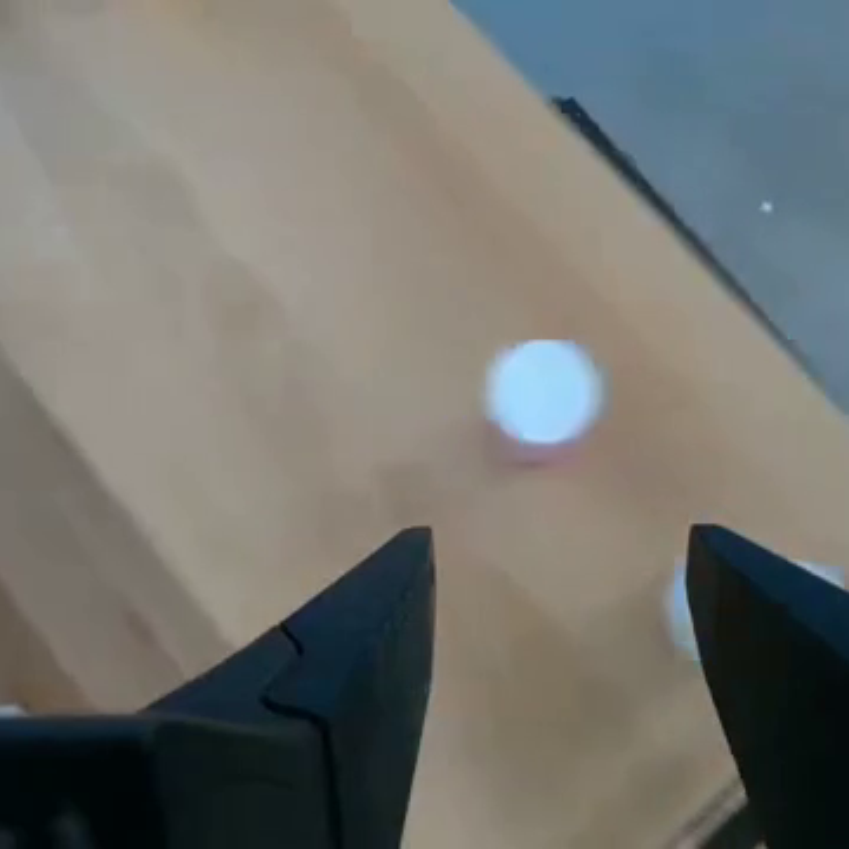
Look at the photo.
Is the breadth of the pink bottle smaller than 40 millimeters? Answer yes or no. Yes.
